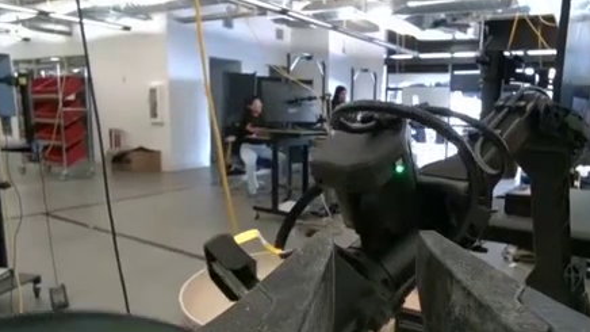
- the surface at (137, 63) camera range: 6.41 m
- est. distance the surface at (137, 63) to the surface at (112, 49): 0.40 m
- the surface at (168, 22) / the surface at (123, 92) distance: 1.17 m
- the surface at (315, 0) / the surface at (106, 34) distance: 3.01 m
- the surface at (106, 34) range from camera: 6.47 m
